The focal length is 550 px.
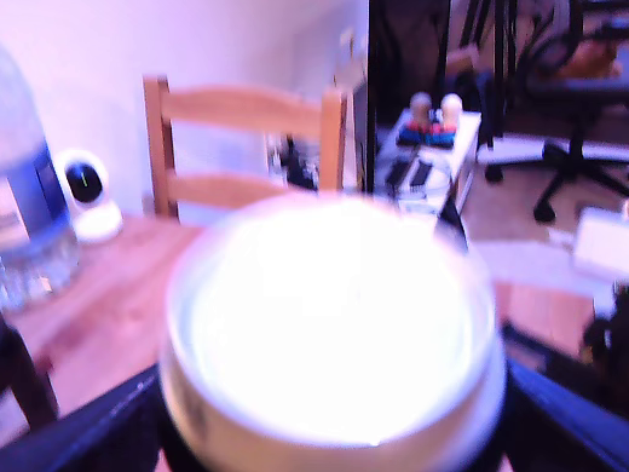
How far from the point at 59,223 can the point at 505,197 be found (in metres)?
1.953

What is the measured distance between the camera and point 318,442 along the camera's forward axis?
0.246ft

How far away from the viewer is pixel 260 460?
3.05 inches

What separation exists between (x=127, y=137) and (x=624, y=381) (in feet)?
2.836

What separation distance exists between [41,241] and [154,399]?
1.891ft

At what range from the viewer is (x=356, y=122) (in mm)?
1481

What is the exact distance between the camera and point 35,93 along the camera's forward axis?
75.6 cm

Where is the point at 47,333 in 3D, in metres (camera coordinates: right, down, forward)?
(-0.297, 0.108, 0.607)

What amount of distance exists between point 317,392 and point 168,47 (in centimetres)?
102.5

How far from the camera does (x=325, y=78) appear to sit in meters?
1.713

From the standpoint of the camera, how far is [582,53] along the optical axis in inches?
74.15

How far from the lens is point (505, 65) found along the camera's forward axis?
262.6 cm

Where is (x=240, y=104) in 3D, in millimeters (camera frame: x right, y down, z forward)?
(-109, -192, 807)

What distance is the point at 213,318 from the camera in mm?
92

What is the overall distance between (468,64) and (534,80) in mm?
526

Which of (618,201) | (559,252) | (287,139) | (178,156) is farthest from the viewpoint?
(618,201)

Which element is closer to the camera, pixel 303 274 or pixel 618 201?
pixel 303 274

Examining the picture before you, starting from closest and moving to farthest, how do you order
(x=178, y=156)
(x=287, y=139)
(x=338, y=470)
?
(x=338, y=470)
(x=178, y=156)
(x=287, y=139)

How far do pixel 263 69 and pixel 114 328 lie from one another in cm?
90.3

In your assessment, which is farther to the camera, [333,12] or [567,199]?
[567,199]

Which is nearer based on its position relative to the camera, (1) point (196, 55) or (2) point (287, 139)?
(1) point (196, 55)

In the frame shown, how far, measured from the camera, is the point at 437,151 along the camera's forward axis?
1.773 metres

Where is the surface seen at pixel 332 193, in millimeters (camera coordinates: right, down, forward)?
(25, -61, 782)
